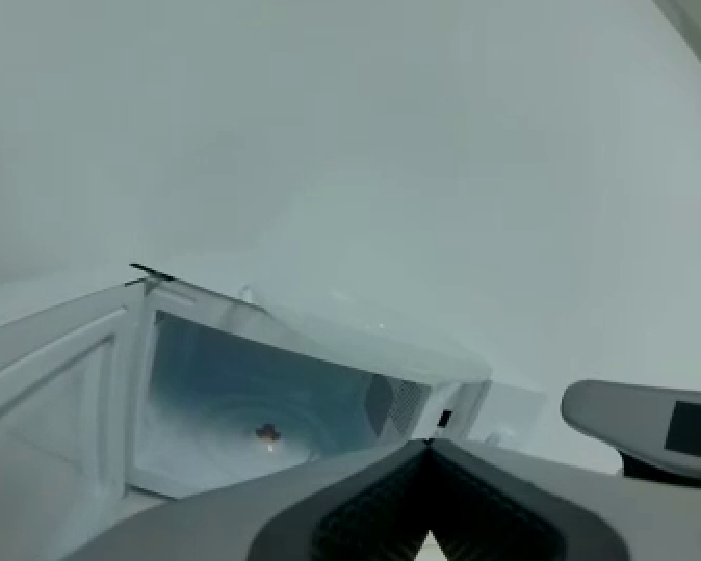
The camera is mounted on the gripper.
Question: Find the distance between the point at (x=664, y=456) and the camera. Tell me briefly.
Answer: Its depth is about 6.9 centimetres.

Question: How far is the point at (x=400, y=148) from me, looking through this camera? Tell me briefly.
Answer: Roughly 64.8 centimetres.

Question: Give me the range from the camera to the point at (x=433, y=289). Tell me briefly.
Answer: Close to 68.2 centimetres.

